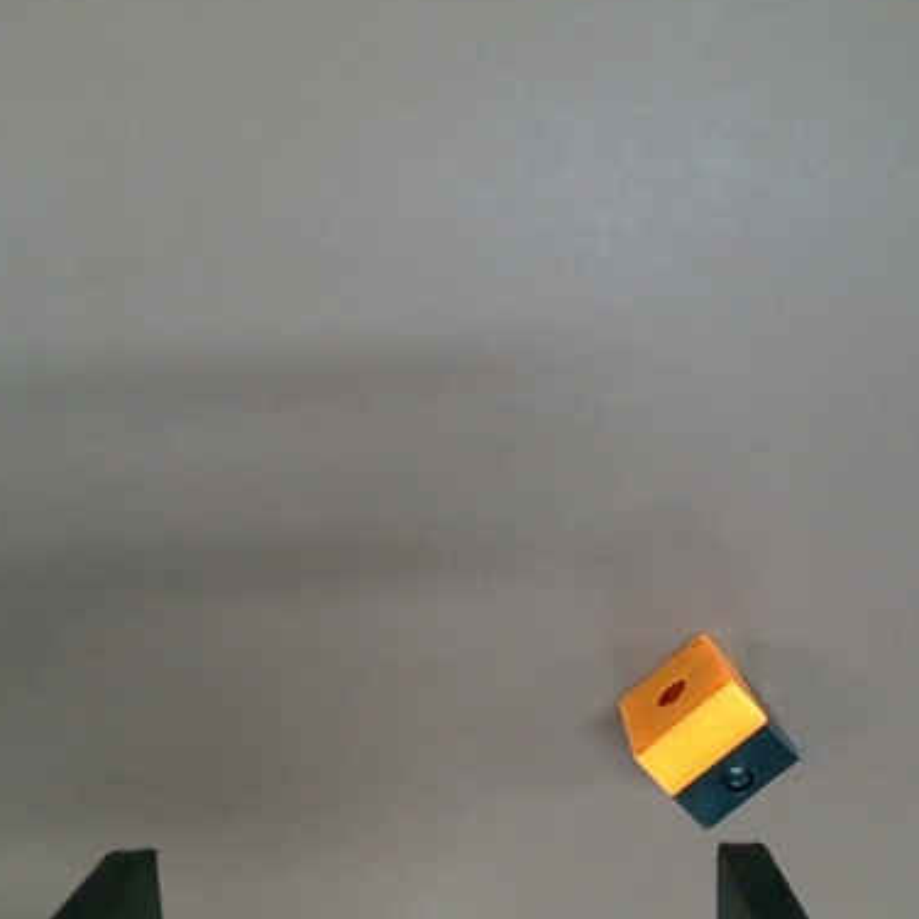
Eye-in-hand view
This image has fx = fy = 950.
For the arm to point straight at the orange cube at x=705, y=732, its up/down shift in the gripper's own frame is 4.1 inches down.
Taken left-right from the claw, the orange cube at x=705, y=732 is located 5.1 inches to the right.
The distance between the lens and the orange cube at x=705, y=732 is 21.0 inches.
